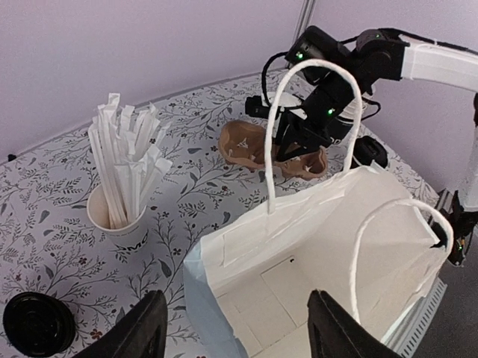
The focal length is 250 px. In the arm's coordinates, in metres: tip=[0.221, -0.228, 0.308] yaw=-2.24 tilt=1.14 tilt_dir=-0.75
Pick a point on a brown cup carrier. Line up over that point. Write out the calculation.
Brown cup carrier: pixel (241, 139)
Going straight down, the gripper lands at: (203, 337)
Gap right in the image ≈ 0.047 m
Gap up in the image ≈ 0.356 m
Image right, in the arm's axes = (cos(yaw), sin(yaw)) = (cos(-2.24), sin(-2.24)) = (-0.620, -0.784)
Image up, in the arm's axes = (-sin(yaw), cos(yaw)) = (0.784, -0.620)
Move = gap right · image right + gap up · image up = 0.047 · (-0.620, -0.784) + 0.356 · (0.784, -0.620) = (0.250, -0.258) m
Goal = tip + move = (0.221, -0.228) + (0.250, -0.258) = (0.471, -0.486) m
Length of the move = √(0.250² + (-0.258)²) = 0.359 m
Lined up to begin with (within 0.02 m)? 0.359 ≥ 0.02, so no
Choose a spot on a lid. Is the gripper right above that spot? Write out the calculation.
Lid: pixel (39, 322)
Going straight down, the gripper lands at: (203, 337)
Gap right in the image ≈ -0.226 m
Gap up in the image ≈ -0.027 m, ignoring height (the point only appears above the landing spot because of the viewpoint)
Image right, in the arm's axes = (cos(yaw), sin(yaw)) = (cos(-2.24), sin(-2.24)) = (-0.620, -0.784)
Image up, in the arm's axes = (-sin(yaw), cos(yaw)) = (0.784, -0.620)
Move = gap right · image right + gap up · image up = -0.226 · (-0.620, -0.784) + (-0.027) · (0.784, -0.620) = (0.119, 0.194) m
Goal = tip + move = (0.221, -0.228) + (0.119, 0.194) = (0.340, -0.034) m
Length of the move = √(0.119² + 0.194²) = 0.228 m
Lined up (within 0.02 m)? 0.228 ≥ 0.02, so no
